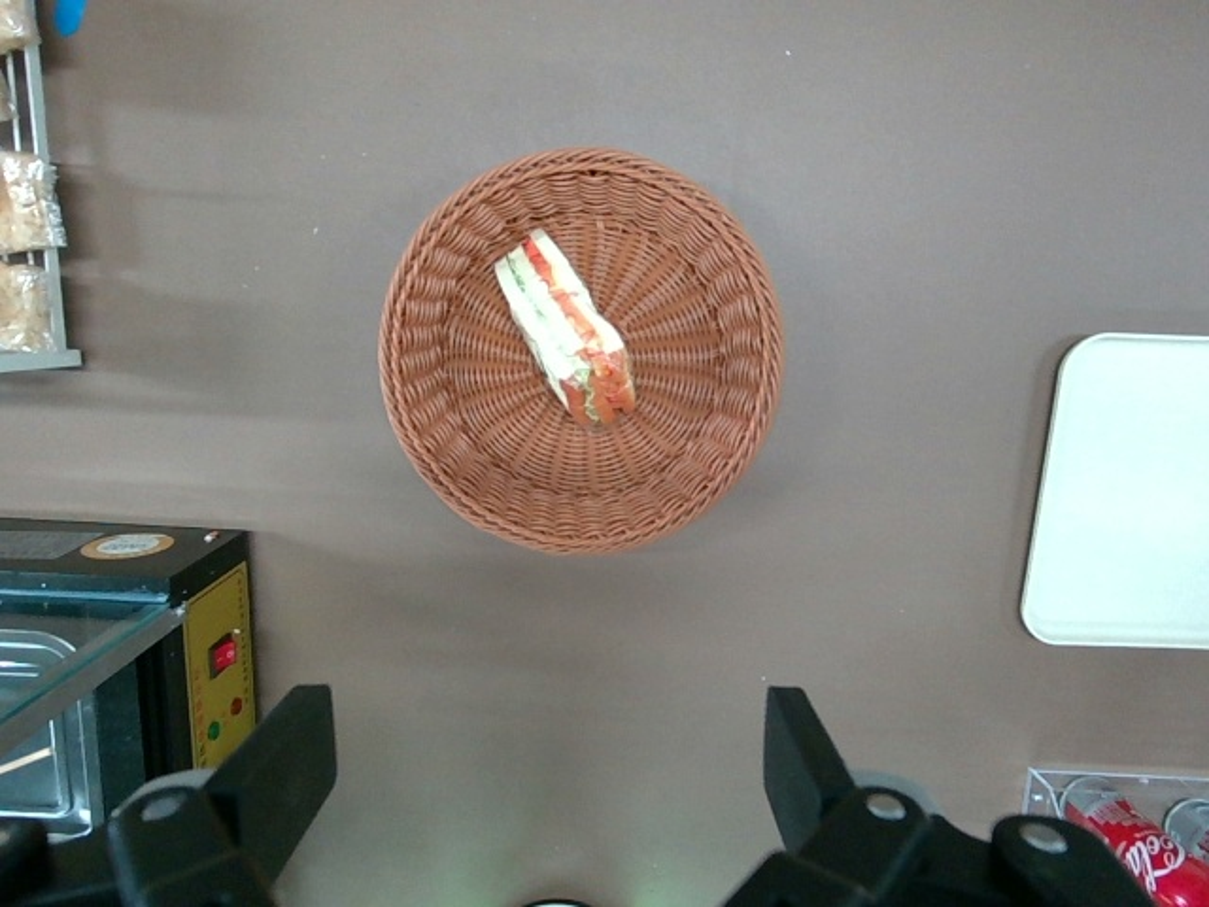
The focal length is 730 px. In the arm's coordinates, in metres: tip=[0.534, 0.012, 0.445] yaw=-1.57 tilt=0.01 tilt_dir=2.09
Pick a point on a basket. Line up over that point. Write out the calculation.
Basket: pixel (454, 454)
Where the gripper would land: (598, 435)
Error right in the picture ≈ -0.112 m
Error up in the picture ≈ -0.011 m
Picture right, in the arm's axes = (cos(yaw), sin(yaw)) = (cos(-1.57), sin(-1.57)) = (0.001, -1.000)
Picture up, in the arm's axes = (-sin(yaw), cos(yaw)) = (1.000, 0.001)
Move = error right × picture right + error up × picture up = -0.112 × (0.001, -1.000) + (-0.011) × (1.000, 0.001) = (-0.011, 0.112) m
New position = tip + move = (0.534, 0.012) + (-0.011, 0.112) = (0.523, 0.124) m
Distance to move = √((-0.011)² + 0.112²) = 0.113 m
Lined up already (within 0.02 m)? 0.113 ≥ 0.02, so no
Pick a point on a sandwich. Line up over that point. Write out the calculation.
Sandwich: pixel (565, 327)
Where the gripper would land: (598, 435)
Error right in the picture ≈ -0.018 m
Error up in the picture ≈ 0.084 m
Picture right, in the arm's axes = (cos(yaw), sin(yaw)) = (cos(-1.57), sin(-1.57)) = (0.001, -1.000)
Picture up, in the arm's axes = (-sin(yaw), cos(yaw)) = (1.000, 0.001)
Move = error right × picture right + error up × picture up = -0.018 × (0.001, -1.000) + 0.084 × (1.000, 0.001) = (0.084, 0.018) m
New position = tip + move = (0.534, 0.012) + (0.084, 0.018) = (0.618, 0.030) m
Distance to move = √(0.084² + 0.018²) = 0.086 m
Lined up already (within 0.02 m)? 0.086 ≥ 0.02, so no
